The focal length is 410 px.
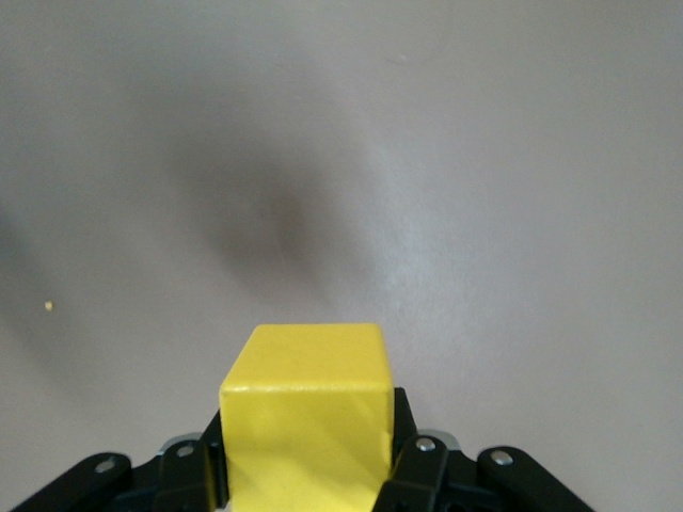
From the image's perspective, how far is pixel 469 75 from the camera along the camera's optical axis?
26.5cm

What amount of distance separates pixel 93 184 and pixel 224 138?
9.3 cm

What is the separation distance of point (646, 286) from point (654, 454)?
134 millimetres

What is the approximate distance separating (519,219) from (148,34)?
269mm

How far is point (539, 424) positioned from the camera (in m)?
0.307

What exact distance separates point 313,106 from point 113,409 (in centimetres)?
25.8

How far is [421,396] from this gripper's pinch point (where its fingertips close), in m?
0.159

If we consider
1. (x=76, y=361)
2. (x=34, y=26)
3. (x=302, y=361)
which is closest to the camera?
(x=302, y=361)

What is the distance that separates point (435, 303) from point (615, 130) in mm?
165

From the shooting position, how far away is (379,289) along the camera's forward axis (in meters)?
0.288

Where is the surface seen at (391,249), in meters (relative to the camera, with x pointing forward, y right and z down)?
(0.283, 0.032, -0.006)

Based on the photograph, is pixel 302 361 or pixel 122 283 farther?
pixel 122 283

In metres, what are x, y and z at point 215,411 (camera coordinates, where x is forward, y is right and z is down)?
(0.301, -0.094, 0.112)

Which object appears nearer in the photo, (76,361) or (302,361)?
(302,361)

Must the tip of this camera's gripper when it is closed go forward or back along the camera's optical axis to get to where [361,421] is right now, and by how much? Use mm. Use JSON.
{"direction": "back", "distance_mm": 50}

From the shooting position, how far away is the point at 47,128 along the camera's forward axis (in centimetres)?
26.6

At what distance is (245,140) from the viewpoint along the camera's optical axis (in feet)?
0.885

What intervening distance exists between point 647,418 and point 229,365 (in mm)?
313

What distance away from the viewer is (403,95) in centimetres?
26.6

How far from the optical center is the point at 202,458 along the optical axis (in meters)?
0.110

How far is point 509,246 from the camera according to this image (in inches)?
11.18

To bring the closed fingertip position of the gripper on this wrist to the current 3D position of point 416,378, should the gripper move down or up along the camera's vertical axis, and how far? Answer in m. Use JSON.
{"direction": "down", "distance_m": 0.028}

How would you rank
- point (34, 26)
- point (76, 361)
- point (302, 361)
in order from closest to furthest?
point (302, 361) → point (34, 26) → point (76, 361)

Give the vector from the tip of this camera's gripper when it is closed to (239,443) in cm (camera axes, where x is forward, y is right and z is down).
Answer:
(-4.8, -1.9, -0.7)

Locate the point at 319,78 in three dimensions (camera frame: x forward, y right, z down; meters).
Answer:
(0.264, -0.016, -0.115)

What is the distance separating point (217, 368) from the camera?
0.968 feet

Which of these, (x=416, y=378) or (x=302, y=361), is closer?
(x=302, y=361)
